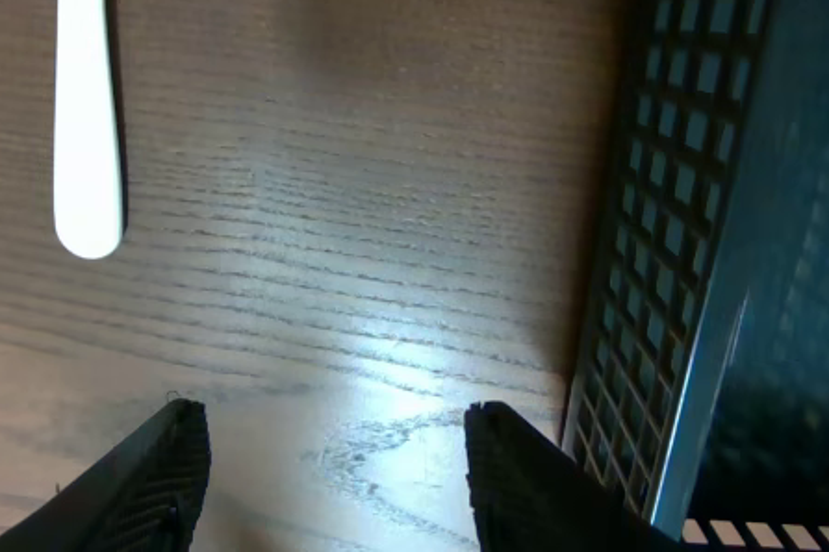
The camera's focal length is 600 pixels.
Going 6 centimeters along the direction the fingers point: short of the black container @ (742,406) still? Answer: Yes
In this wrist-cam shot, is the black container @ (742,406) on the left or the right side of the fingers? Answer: right
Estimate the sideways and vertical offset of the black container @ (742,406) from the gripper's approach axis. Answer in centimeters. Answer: right: 14.6, then down: 7.9
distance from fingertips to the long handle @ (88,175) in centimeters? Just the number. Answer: 13.1
